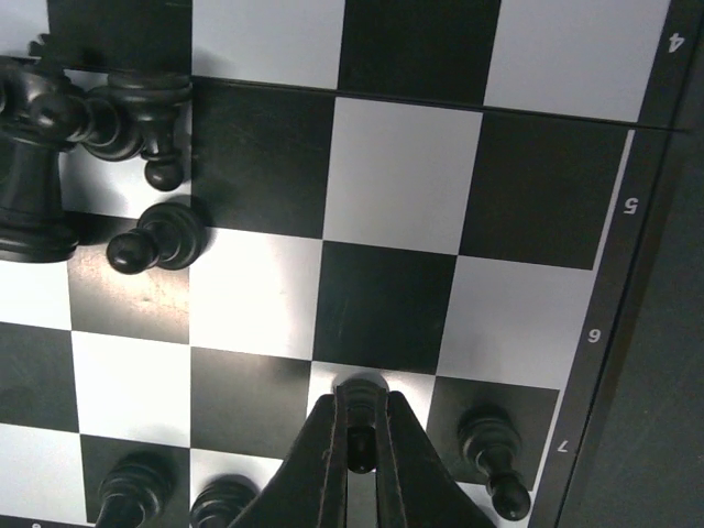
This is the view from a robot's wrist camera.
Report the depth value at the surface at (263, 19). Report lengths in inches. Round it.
3 inches.
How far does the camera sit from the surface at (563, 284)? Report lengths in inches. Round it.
4 inches.
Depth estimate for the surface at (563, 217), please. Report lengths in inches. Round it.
4 inches.
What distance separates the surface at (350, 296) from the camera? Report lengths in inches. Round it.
4 inches.
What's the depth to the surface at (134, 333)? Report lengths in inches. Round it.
4 inches.
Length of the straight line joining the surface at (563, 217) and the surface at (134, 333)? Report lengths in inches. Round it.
4 inches.
